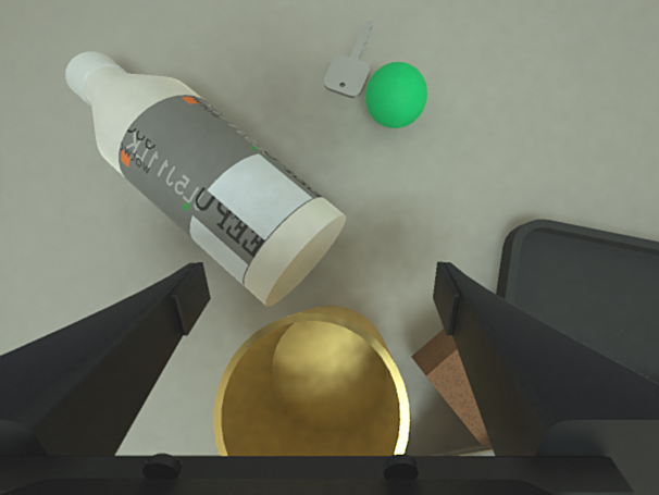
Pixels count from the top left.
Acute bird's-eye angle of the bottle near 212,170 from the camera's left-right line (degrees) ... 41°
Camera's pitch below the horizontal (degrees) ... 81°
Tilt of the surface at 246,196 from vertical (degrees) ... 81°
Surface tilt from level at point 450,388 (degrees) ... 0°
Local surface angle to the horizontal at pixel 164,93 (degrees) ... 35°
